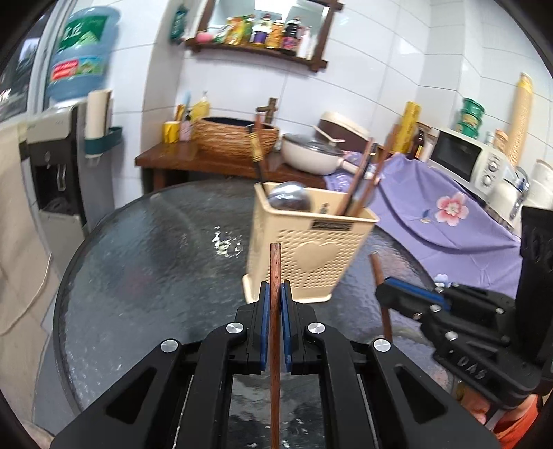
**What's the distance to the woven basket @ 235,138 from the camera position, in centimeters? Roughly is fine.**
73

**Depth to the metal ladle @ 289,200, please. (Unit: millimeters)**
206

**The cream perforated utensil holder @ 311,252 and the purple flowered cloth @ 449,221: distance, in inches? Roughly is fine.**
31

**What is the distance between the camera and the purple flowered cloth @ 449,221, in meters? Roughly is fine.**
0.64

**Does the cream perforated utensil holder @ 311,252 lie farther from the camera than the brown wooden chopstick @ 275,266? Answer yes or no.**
yes

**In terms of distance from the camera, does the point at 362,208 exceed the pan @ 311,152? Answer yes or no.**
no

